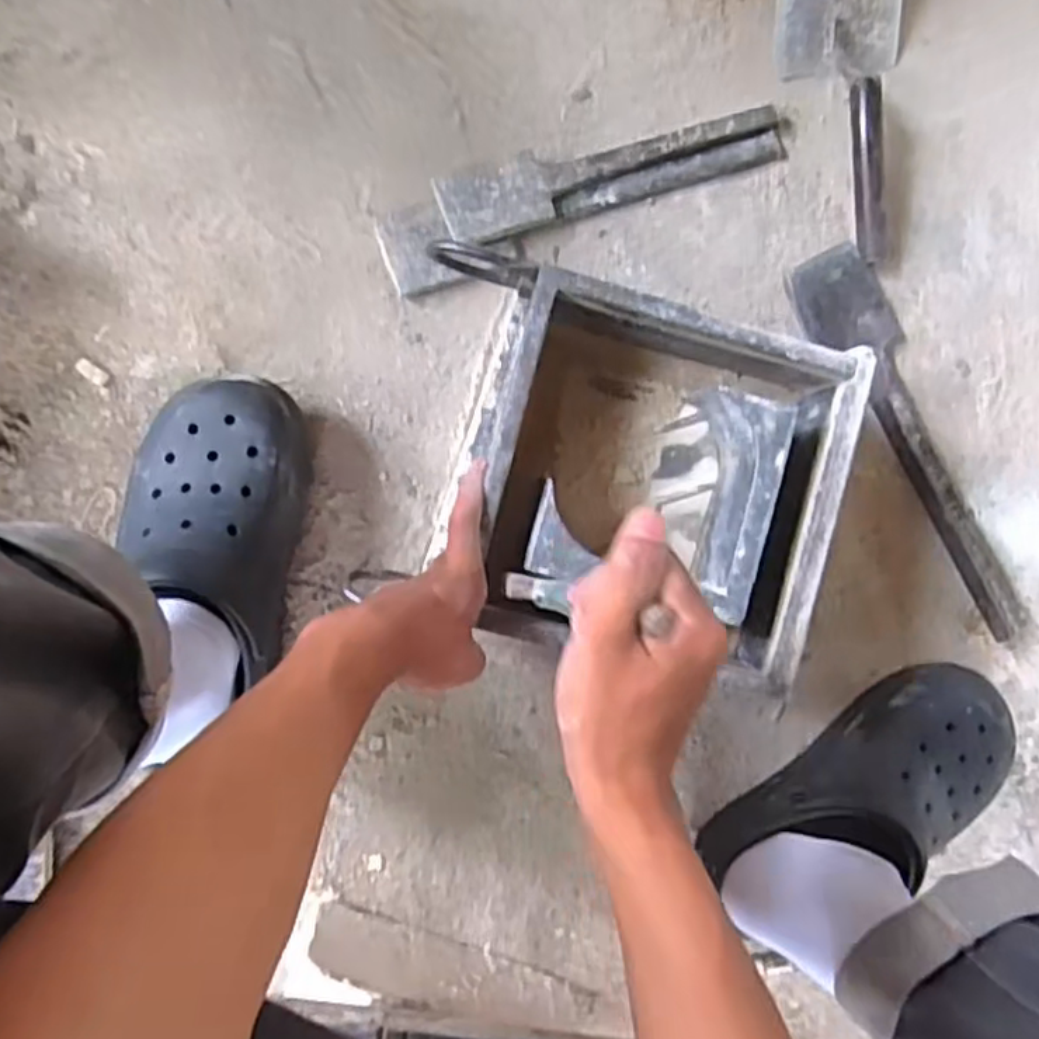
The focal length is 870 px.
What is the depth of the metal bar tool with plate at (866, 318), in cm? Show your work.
Opposite edges: (815, 254), (1008, 641)
Real span ≈ 34.1 cm
Span in the image = √((1008 - 815)² + (641 - 254)²) = 432 px
Depth = focal length · real span / span in the image = 870 · 34.1 / 432 = 68.7 cm
